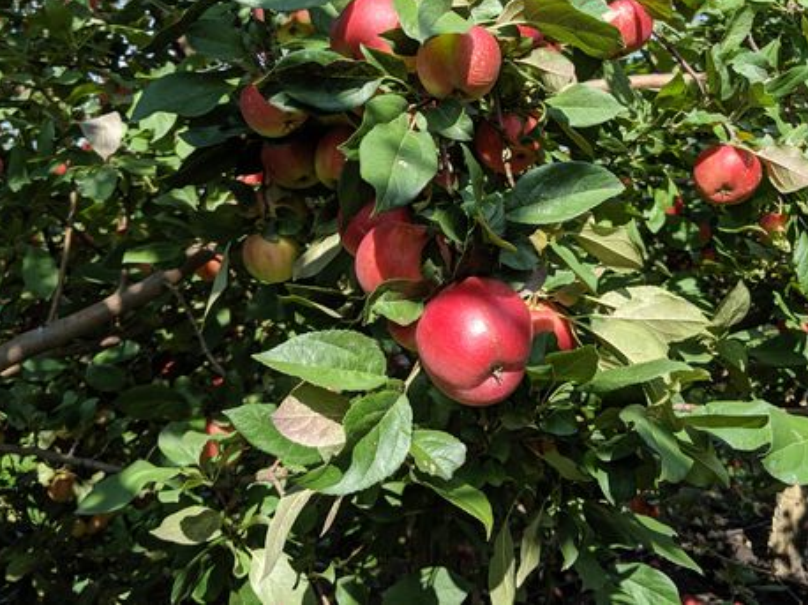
[request] Estimate the actual length of the green leaf near (330,360). Measure in inches. Use a full sentence.
[reply] The longest side of the green leaf near (330,360) is approximately 3.0 inches.
[request] How about the apple near (475,341), does it exceed 5 inches across? Answer yes or no.
[reply] No
